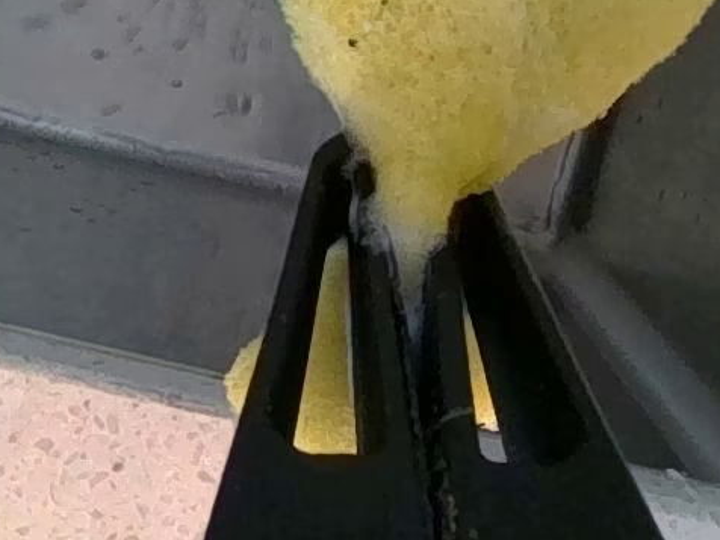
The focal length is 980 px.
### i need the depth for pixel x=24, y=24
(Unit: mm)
Depth: 414 mm.

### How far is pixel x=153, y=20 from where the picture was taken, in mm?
Roughly 418 mm from the viewpoint.

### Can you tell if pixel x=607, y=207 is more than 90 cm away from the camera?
no

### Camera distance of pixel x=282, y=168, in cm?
Looks like 43.5 cm.

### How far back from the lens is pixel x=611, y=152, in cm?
That's 42.6 cm.

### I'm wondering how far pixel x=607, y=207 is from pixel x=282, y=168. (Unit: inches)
Approximately 5.6 in.

